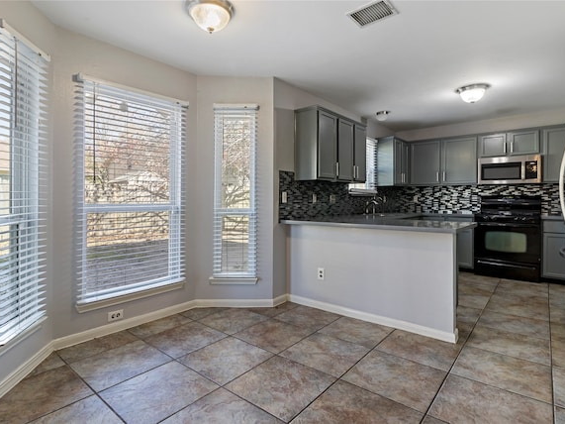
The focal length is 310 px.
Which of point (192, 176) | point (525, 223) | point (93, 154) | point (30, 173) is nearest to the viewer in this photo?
point (30, 173)

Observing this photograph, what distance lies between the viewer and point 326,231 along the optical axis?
3.20 m

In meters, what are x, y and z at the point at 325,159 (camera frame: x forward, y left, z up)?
(3.50, -0.47, 0.59)

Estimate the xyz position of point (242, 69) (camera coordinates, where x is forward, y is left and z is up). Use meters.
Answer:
(3.05, 0.39, 1.38)

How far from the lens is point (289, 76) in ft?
10.6

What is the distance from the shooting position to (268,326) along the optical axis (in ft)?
9.14

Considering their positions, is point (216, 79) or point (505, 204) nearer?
point (216, 79)

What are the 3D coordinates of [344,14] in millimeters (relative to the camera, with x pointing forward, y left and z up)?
(2170, -427, 1359)

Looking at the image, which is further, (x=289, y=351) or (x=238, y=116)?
(x=238, y=116)

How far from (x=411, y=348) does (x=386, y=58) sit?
2457mm

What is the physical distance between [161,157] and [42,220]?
42.9 inches

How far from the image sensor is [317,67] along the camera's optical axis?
9.98 ft

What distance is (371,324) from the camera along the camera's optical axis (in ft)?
9.43

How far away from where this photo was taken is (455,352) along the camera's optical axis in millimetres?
2346

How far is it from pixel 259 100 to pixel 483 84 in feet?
8.03

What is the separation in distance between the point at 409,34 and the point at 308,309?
8.52ft

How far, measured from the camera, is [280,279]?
11.2 ft

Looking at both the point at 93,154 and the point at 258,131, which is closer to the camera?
the point at 93,154

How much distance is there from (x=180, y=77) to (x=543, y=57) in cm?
332

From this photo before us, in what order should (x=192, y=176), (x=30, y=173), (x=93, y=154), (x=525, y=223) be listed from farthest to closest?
(x=525, y=223), (x=192, y=176), (x=93, y=154), (x=30, y=173)

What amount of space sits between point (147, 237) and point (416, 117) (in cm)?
423

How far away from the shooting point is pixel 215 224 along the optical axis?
3.22 m

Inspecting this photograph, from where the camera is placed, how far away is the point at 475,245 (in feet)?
15.8
